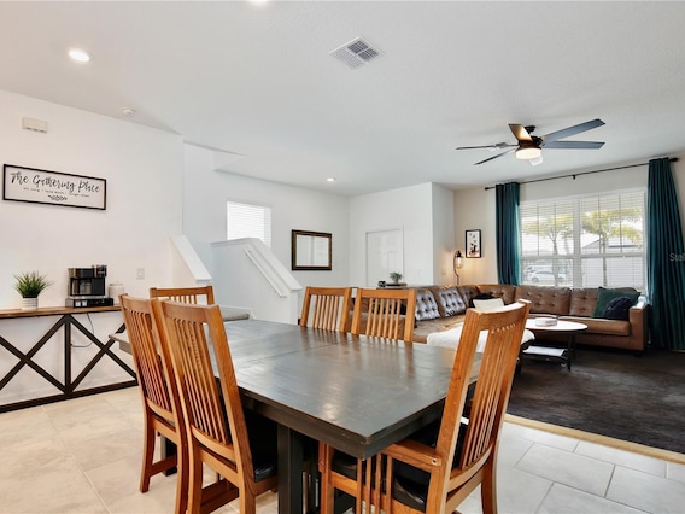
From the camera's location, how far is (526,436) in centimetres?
261

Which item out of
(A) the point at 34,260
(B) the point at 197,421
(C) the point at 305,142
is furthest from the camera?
(C) the point at 305,142

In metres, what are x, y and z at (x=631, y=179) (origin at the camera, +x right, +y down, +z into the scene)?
(4.32, -1.17, 5.90)

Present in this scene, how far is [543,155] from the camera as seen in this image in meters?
5.32

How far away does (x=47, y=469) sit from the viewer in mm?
2114

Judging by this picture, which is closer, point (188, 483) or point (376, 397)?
point (376, 397)

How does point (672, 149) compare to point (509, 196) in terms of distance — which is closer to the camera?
point (672, 149)

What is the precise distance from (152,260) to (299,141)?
2172mm

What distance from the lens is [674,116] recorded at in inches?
159

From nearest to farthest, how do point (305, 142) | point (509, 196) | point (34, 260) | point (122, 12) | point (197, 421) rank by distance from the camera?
point (197, 421)
point (122, 12)
point (34, 260)
point (305, 142)
point (509, 196)

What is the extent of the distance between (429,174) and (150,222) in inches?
169

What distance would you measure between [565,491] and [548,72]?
2906mm

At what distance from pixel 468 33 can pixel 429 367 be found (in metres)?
2.23

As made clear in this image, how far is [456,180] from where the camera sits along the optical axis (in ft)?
22.1

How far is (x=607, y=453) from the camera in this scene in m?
2.38

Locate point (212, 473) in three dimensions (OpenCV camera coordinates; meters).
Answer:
(-0.74, 1.23, 2.13)

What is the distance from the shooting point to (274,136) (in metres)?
4.42

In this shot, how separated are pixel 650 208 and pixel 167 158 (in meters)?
6.53

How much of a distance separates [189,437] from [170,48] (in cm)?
254

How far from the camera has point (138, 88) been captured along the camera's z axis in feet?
10.5

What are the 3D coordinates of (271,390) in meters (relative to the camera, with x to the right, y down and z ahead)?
(-0.23, 0.43, 1.21)

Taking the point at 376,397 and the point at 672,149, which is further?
the point at 672,149

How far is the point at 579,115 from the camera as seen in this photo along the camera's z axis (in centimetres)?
395
